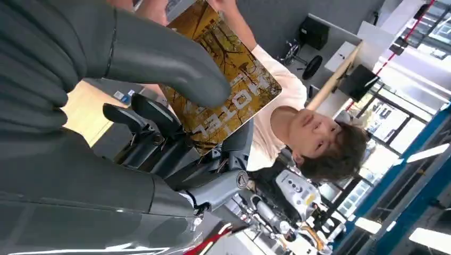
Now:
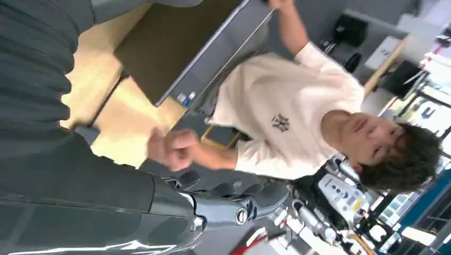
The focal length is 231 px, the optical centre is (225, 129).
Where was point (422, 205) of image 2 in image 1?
[374, 197]
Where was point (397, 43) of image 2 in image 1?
[352, 49]
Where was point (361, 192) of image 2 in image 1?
[314, 187]
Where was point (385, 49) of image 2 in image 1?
[343, 53]
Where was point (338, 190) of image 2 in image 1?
[293, 185]
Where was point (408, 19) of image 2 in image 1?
[365, 26]
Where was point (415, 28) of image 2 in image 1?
[371, 35]
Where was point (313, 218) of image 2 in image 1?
[269, 212]
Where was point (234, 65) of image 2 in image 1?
hidden
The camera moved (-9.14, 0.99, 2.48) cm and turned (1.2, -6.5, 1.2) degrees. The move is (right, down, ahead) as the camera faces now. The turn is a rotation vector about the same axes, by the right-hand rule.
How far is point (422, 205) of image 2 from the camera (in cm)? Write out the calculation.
Match in image 1: (374, 197)
Lens distortion: small
Corrected for the turn = (374, 197) rotated by (-1.2, 6.5, -1.2) degrees = (417, 205)
Shift in x = 417 − 422 = -5 px, too small to triangulate
Depth ≈ 447.0 cm
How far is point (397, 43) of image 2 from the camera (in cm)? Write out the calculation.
Match in image 1: (352, 49)
Lens distortion: small
Corrected for the turn = (352, 49) rotated by (-1.2, 6.5, -1.2) degrees = (386, 46)
Shift in x = 386 − 397 = -11 px
Pixels from centre = 386 − 225 = 161 px
Depth = (focal length × move right − pixels from centre × move ahead) / shift = (231 × (-9.14) − 161 × 2.48) / (-11) = (-2111.34 − 399.28) / (-11) = -2510.62 / (-11) = 228.2 cm
